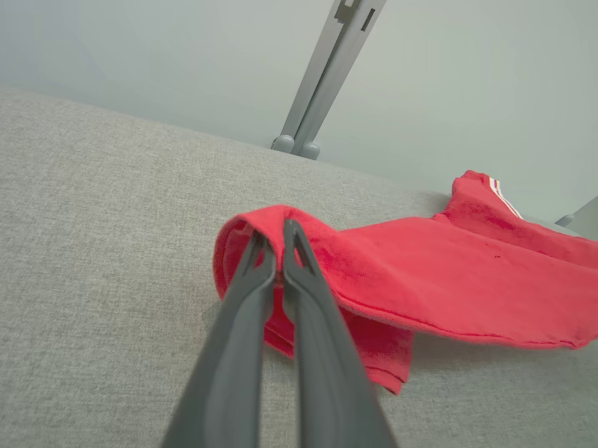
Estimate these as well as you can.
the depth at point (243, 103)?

About 21.9 in

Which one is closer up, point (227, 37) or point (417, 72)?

Point (227, 37)

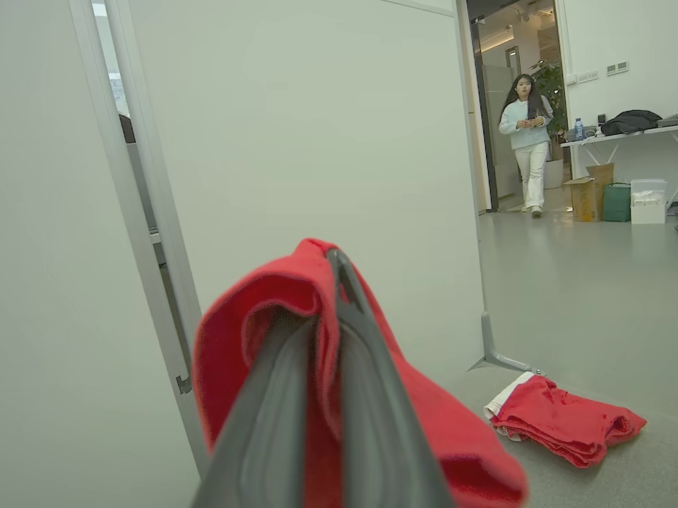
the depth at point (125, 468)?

About 22.0 in

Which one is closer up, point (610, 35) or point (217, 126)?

Point (217, 126)

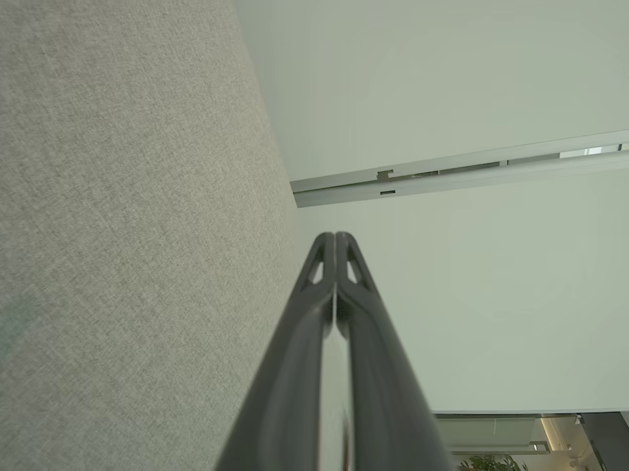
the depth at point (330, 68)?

About 24.1 in

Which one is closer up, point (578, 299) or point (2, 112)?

Point (2, 112)

